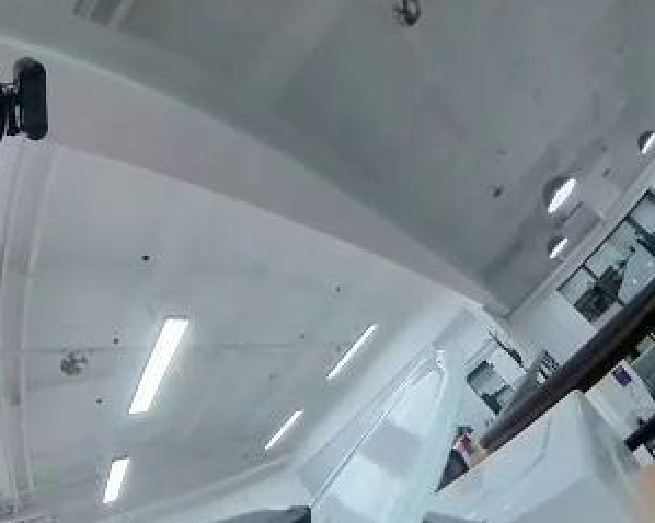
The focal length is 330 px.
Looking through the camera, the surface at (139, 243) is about 2474 millimetres away.
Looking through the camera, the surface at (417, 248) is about 2320 millimetres away.
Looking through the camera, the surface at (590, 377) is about 569 millimetres away.
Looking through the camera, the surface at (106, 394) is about 2891 millimetres away.
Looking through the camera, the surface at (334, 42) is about 1883 millimetres away.
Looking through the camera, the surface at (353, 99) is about 2151 millimetres away.
